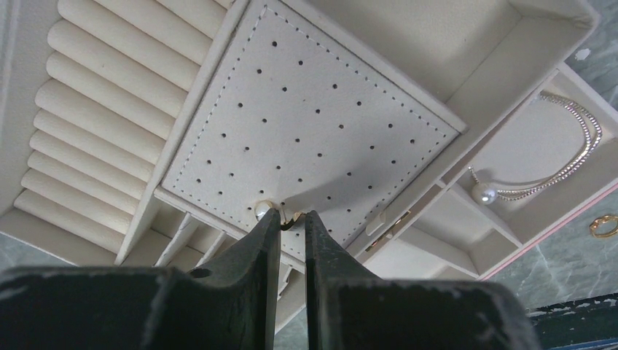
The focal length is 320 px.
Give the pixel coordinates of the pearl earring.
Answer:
(262, 209)

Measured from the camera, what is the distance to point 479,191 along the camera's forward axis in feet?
0.68

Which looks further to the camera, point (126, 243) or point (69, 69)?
point (126, 243)

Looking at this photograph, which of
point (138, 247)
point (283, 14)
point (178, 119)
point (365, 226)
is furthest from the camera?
point (138, 247)

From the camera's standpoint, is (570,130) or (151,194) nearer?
(151,194)

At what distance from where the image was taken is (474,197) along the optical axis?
0.687ft

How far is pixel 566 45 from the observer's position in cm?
10.4

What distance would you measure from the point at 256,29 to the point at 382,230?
10.0 cm

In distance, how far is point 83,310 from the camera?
0.103ft

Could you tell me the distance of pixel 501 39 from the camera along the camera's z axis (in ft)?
0.46

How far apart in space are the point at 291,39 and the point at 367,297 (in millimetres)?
106

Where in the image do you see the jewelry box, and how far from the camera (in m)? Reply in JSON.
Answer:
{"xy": [313, 109], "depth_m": 0.130}

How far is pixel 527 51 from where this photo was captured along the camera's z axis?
0.12 metres

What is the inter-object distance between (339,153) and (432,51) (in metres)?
0.06

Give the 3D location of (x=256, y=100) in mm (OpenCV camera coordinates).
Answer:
(-21, -32, 130)

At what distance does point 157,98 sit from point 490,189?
0.20m

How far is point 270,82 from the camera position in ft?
0.41

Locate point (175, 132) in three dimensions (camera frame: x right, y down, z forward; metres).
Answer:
(-0.058, -0.020, 0.137)

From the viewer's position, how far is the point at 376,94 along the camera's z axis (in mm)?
124
